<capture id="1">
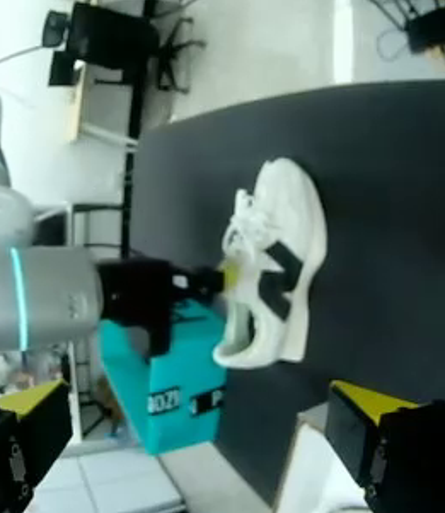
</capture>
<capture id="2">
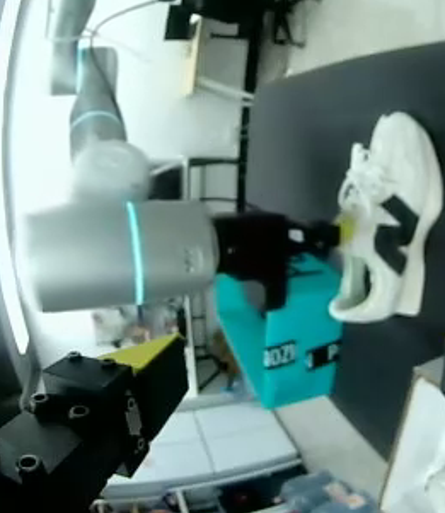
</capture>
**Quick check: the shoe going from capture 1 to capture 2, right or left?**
right

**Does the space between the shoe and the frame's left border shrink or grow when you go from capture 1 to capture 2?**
grow

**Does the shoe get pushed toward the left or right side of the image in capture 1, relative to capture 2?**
left

